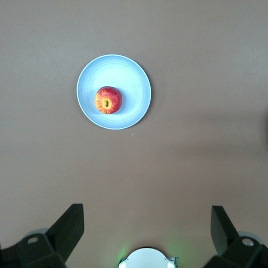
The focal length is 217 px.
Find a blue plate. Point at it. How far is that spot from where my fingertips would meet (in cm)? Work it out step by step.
Where the fingertips would meet: at (147, 218), depth ≈ 16.4 cm
Blue plate: at (131, 78), depth ≈ 58.6 cm
Ahead = object depth − fingertip depth = 58.6 − 16.4 = 42.2 cm
Right of the fingertips ≈ -6.9 cm
Down from the fingertips ≈ -21.9 cm
Distance = √(ahead² + right² + down²) = √(42.2² + (-6.9)² + (-21.9)²) = 48.0 cm
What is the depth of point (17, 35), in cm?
56.0
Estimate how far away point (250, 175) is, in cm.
67.4
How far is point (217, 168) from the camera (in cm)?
66.5
